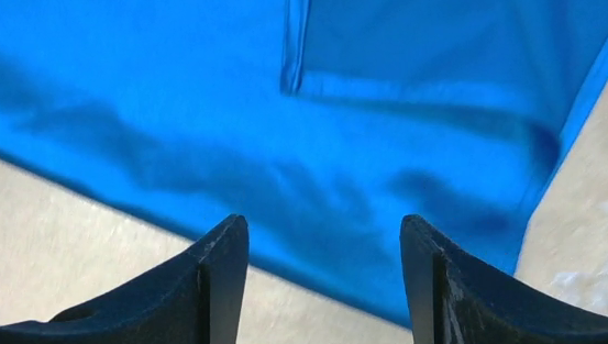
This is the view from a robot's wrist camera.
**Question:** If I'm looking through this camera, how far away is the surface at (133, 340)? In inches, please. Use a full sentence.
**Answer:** In this image, the depth of the surface at (133, 340) is roughly 2.5 in.

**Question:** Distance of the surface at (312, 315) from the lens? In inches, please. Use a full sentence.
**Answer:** The z-distance from the camera to the surface at (312, 315) is 8.5 in.

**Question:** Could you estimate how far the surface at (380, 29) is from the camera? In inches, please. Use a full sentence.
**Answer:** From where the picture was taken, the surface at (380, 29) is about 7.4 in away.

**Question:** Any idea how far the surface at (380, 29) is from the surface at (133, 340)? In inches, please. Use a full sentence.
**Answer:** The straight-line distance between the surface at (380, 29) and the surface at (133, 340) is 6.2 in.

